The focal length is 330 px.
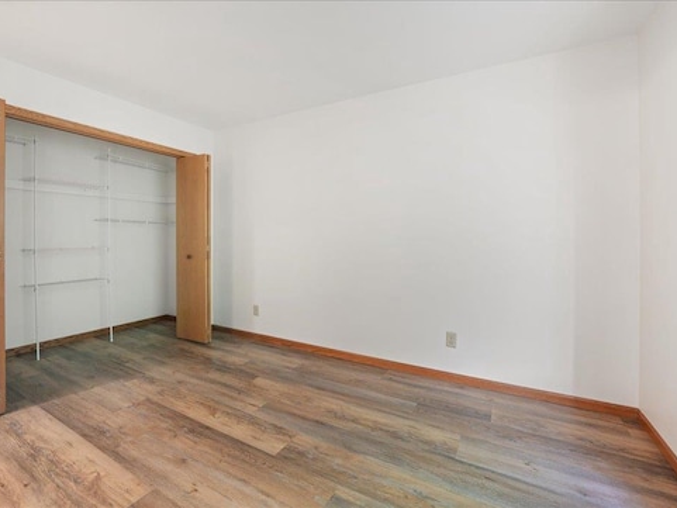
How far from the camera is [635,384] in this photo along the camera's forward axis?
2.36m

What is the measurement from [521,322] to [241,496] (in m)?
2.22

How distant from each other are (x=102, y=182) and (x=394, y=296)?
3.70 m

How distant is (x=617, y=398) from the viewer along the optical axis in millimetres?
2397

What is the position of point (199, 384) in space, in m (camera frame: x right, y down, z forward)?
(-1.13, 1.05, 2.58)

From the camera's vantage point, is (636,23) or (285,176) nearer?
(636,23)

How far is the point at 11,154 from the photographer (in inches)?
118

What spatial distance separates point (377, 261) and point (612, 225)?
167 cm

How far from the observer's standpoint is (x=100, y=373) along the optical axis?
2.70 m

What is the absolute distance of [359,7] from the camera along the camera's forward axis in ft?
6.29

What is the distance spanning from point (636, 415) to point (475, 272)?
1316 mm

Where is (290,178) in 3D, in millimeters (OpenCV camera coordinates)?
(-546, -836, 3598)

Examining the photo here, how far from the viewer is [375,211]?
3.13 meters

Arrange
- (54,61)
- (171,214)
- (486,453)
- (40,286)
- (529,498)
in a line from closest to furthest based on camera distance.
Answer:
(529,498) < (486,453) < (54,61) < (40,286) < (171,214)

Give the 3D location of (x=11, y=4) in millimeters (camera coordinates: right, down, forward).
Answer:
(-1880, -1432, 1741)

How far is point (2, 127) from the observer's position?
1.99 meters

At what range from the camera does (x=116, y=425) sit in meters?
1.95

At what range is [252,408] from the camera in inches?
88.3

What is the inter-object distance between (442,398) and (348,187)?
1.99 metres

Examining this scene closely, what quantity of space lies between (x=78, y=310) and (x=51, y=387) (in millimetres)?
1516

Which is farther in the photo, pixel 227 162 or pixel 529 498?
pixel 227 162

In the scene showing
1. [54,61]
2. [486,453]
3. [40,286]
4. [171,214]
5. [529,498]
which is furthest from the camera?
[171,214]

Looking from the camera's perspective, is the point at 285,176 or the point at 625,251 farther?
the point at 285,176
